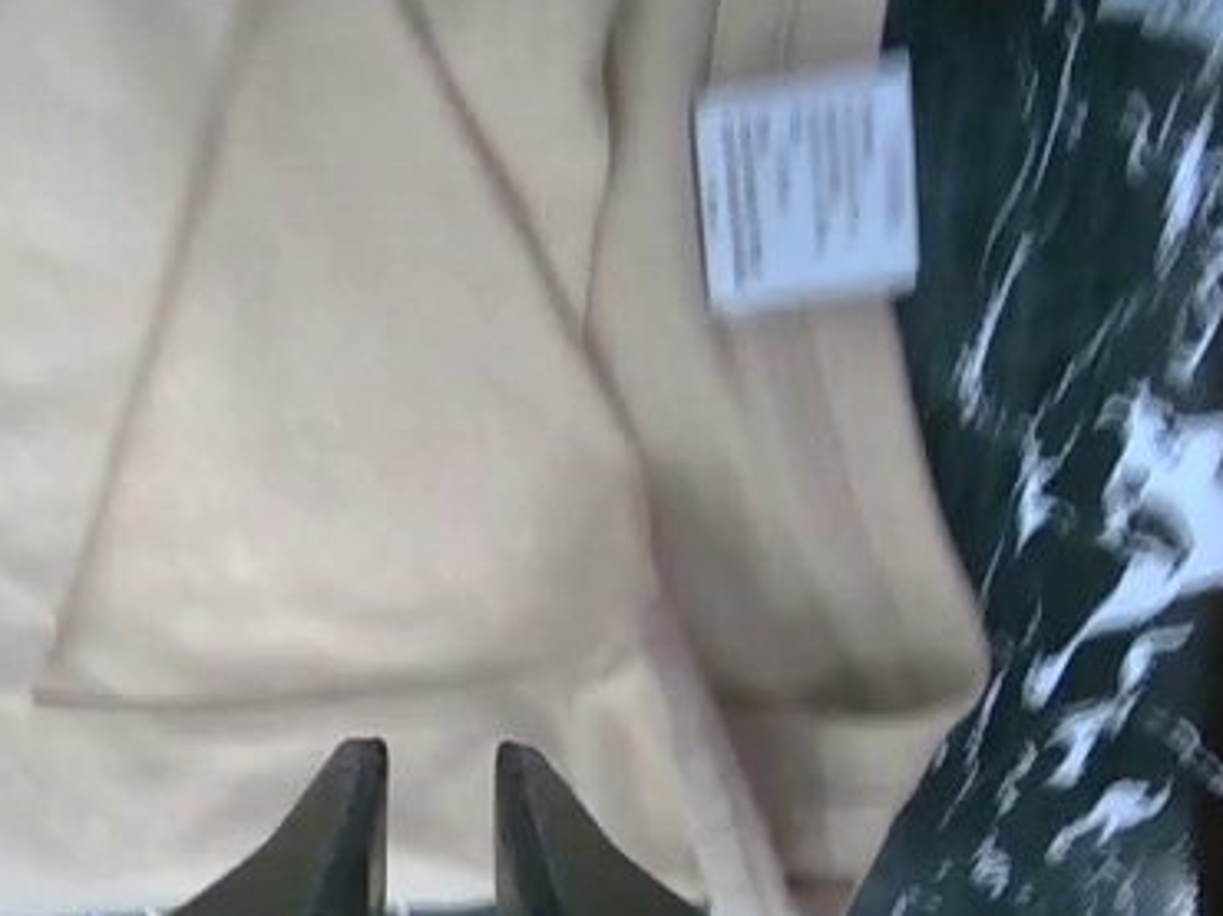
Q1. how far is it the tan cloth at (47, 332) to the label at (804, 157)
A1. They're about 4.9 in apart.

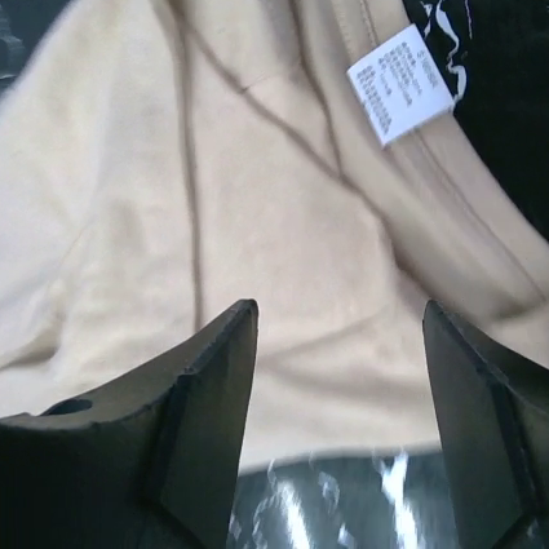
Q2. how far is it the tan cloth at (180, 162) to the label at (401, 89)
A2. They're about 4.0 in apart.

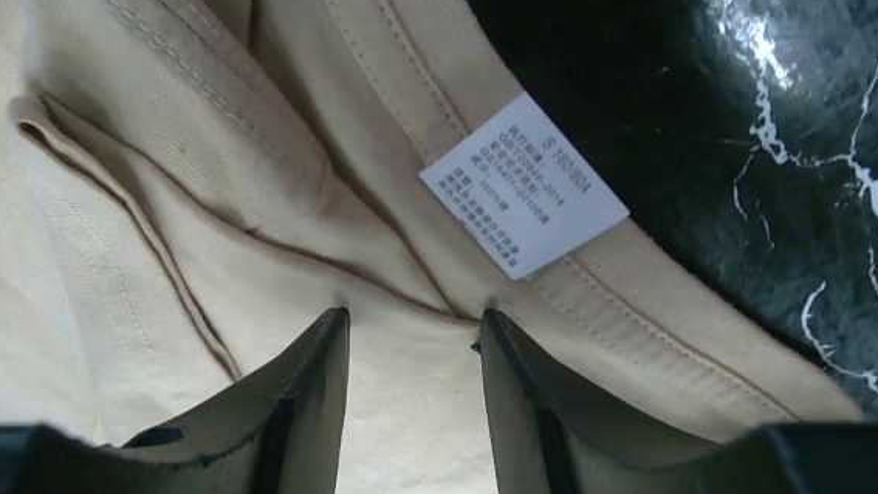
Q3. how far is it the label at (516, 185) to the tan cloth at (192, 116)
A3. They're about 2.6 in apart.

